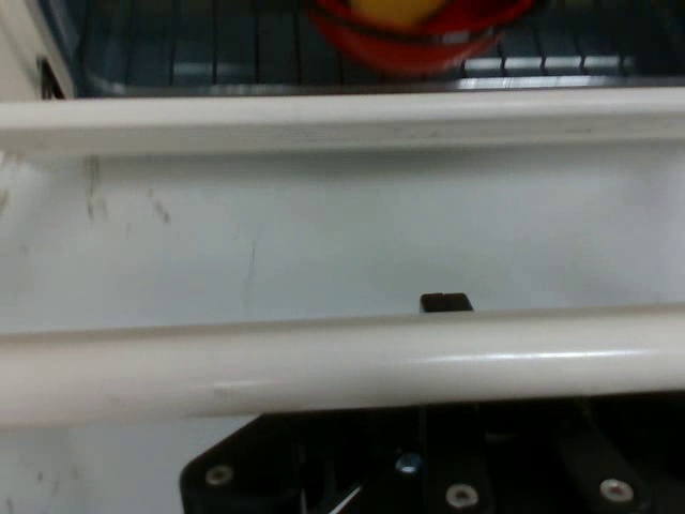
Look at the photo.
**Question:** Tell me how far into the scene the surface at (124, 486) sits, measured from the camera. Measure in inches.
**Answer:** The camera is 11.0 in from the surface at (124, 486).

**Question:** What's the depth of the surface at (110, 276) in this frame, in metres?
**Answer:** Somewhere near 0.326 m.

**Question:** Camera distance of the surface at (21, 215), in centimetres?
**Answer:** Maybe 34.0 cm.

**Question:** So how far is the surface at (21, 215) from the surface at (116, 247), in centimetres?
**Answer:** Around 5.3 cm, point to point.

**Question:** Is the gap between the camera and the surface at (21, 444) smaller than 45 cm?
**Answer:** yes

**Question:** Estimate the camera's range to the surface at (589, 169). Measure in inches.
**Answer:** 14.7 in from the camera.

